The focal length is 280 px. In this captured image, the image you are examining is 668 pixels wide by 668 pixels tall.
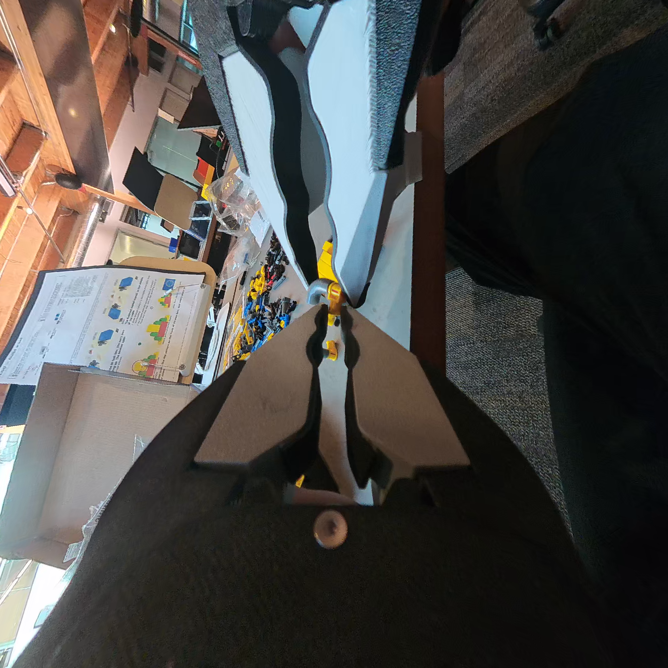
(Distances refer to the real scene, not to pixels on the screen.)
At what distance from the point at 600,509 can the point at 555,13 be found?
55.44 inches

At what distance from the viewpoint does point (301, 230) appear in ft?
0.432

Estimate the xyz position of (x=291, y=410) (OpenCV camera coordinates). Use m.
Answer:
(-0.012, 0.021, 0.078)

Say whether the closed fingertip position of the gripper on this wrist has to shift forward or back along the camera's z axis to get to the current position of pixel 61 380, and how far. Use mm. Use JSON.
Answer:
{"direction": "forward", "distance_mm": 363}

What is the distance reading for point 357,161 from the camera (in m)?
0.090

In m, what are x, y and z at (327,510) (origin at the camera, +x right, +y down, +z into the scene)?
(-0.001, 0.033, 0.052)

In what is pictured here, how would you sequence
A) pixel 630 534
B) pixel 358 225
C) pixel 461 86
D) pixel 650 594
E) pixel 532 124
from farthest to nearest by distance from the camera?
1. pixel 461 86
2. pixel 532 124
3. pixel 630 534
4. pixel 650 594
5. pixel 358 225

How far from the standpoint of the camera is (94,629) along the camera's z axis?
0.039 metres

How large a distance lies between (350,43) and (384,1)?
0.45 inches

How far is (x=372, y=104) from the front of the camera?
7.9 cm

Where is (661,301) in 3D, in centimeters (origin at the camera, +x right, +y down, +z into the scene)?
(17.2, -1.7, 14.7)

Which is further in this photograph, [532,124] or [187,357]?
[187,357]

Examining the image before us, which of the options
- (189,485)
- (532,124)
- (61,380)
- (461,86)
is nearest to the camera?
(189,485)

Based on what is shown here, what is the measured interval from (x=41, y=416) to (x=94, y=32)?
703.0 centimetres

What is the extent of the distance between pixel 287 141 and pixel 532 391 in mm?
814

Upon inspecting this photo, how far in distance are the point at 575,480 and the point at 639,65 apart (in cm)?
29.1

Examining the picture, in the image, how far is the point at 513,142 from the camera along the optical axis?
0.248 m

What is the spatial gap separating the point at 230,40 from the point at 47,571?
6.601 meters

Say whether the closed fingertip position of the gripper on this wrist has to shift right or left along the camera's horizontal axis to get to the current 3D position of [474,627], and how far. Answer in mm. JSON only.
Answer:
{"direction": "right", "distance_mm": 20}

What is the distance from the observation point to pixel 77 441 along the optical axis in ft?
1.723

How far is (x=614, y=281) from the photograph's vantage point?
6.52 inches

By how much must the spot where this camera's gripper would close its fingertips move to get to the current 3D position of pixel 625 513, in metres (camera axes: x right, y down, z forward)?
(0.200, 0.138, 0.040)

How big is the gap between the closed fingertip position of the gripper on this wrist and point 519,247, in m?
0.183

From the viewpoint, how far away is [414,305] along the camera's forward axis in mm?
168

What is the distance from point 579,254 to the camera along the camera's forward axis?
181mm

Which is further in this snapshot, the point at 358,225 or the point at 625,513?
the point at 625,513

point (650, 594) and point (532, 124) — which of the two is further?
point (532, 124)
